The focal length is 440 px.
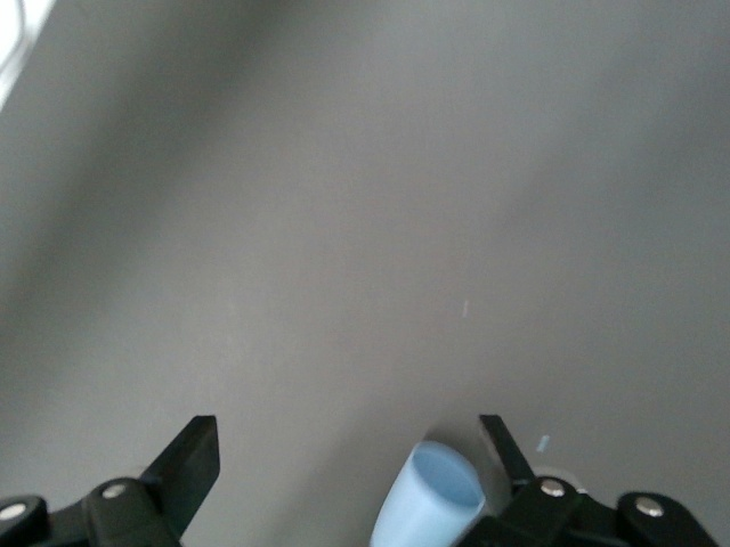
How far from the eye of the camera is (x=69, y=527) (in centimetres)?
10.0

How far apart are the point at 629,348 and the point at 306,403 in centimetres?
31.6

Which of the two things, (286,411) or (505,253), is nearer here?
(505,253)

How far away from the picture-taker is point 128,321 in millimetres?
458

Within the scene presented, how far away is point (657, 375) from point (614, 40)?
0.997ft

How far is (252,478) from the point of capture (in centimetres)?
46.7

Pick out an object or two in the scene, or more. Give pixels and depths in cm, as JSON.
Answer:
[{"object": "cup", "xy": [435, 501], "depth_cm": 36.3}]

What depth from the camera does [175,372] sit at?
46.0cm

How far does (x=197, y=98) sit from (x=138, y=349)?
263 millimetres

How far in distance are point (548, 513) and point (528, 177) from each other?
350 mm

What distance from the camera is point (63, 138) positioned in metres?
0.439

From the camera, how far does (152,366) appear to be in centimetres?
46.2

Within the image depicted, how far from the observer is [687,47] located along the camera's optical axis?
14.58 inches

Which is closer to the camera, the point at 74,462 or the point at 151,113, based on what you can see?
the point at 151,113

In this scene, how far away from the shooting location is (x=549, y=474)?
0.431 meters

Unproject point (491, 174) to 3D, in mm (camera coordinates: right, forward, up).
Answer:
(112, 401, 91)

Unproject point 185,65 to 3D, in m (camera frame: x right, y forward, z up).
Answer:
(-0.174, 0.417, 0.200)

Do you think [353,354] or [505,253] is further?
[353,354]
